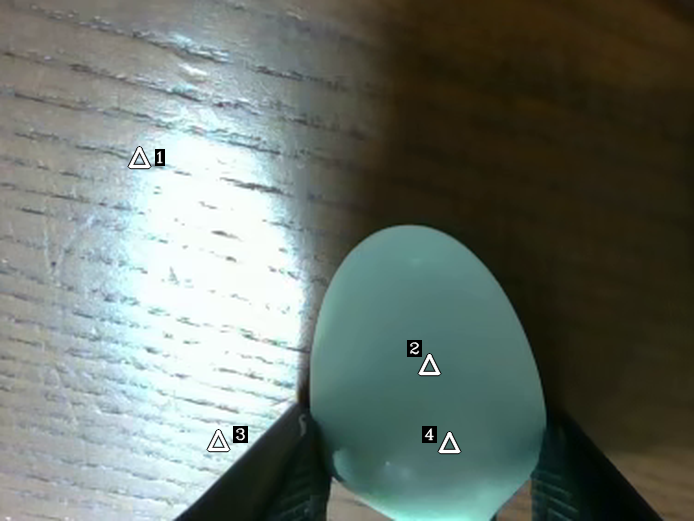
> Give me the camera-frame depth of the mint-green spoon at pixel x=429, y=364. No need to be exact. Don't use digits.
eighty-three millimetres
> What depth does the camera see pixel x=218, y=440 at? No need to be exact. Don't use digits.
one hundred three millimetres
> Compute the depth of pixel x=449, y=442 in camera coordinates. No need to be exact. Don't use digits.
eighty-six millimetres
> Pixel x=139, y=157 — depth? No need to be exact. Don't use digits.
eighty millimetres
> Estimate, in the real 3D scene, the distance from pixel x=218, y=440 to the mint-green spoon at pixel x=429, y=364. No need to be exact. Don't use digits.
forty-one millimetres
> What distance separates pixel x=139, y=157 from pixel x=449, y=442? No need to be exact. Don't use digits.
fifty-seven millimetres
